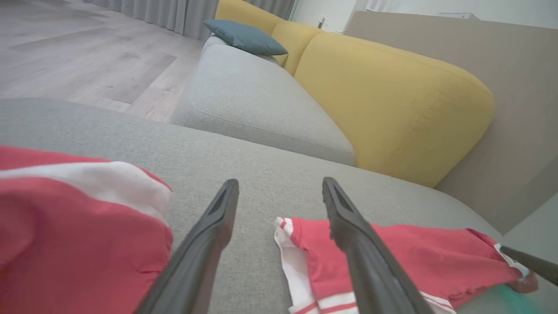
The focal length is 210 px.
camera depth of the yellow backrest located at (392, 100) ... 66 centimeters
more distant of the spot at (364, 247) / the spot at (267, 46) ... the spot at (267, 46)
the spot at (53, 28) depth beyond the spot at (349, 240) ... 137 centimeters
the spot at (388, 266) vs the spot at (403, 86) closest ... the spot at (388, 266)
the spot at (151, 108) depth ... 107 centimeters
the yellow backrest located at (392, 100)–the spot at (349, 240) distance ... 72 centimeters
